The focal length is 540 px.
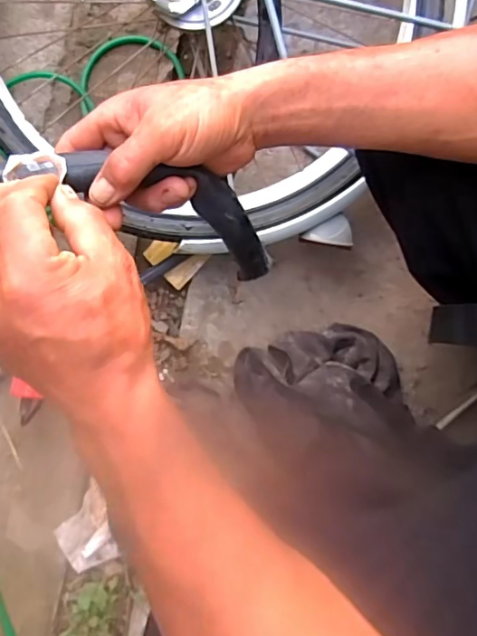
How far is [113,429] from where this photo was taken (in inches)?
10.88

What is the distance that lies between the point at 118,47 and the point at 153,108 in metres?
0.420

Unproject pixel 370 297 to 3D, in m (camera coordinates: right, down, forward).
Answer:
(0.156, -0.041, 0.702)

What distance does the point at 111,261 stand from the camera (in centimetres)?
27.4

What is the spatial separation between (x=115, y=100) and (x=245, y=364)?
0.387 metres

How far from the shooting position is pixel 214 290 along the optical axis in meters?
0.673

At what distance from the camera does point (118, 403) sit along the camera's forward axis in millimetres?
274

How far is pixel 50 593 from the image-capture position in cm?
68.7

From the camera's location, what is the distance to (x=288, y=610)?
0.973 ft

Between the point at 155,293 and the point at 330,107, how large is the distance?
0.403 meters

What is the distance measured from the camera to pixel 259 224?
1.959 ft

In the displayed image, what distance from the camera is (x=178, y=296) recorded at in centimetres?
68.7

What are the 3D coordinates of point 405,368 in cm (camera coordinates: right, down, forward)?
(19.2, 4.2, 71.2)

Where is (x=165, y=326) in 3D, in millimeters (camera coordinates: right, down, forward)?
(-96, -2, 683)

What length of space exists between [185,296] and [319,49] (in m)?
0.366

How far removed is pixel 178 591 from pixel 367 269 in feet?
1.607

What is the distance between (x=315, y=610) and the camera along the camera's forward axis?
307 millimetres
